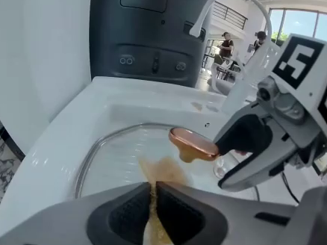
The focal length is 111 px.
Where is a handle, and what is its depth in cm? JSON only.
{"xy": [193, 143], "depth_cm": 13.5}
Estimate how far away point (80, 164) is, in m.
0.142
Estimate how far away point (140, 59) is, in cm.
39.8
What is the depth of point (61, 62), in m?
0.186
